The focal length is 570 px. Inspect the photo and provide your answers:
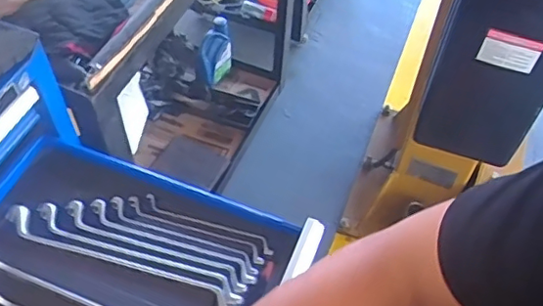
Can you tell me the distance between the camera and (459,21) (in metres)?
0.771

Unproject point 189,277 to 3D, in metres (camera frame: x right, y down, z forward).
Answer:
(-0.098, 0.148, 0.689)

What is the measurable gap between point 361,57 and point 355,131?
1.018 feet

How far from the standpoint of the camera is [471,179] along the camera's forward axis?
1.454 m

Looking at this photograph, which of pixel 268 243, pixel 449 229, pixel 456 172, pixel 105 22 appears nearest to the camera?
pixel 449 229

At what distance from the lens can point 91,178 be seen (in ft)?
2.557

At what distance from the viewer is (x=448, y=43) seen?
2.660 feet

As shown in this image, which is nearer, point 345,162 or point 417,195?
point 417,195

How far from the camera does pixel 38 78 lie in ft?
2.404

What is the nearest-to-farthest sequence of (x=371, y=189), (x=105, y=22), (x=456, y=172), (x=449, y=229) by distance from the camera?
(x=449, y=229) < (x=105, y=22) < (x=456, y=172) < (x=371, y=189)

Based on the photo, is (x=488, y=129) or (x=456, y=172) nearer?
(x=488, y=129)

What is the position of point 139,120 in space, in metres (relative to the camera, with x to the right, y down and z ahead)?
(-0.369, -0.091, 1.612)

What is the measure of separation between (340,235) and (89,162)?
3.097ft

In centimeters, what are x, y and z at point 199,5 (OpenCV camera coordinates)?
(-24.3, -49.7, 192.2)

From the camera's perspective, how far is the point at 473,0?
73.3cm

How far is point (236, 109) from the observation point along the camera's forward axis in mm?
1697

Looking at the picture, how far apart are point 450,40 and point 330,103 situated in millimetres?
1073

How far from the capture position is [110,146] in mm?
874

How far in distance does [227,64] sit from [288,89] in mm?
216

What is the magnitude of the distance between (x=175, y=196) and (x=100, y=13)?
1.136 ft

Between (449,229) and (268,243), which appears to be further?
(268,243)

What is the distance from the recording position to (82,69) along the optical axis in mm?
823

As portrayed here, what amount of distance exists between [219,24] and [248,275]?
3.735 ft
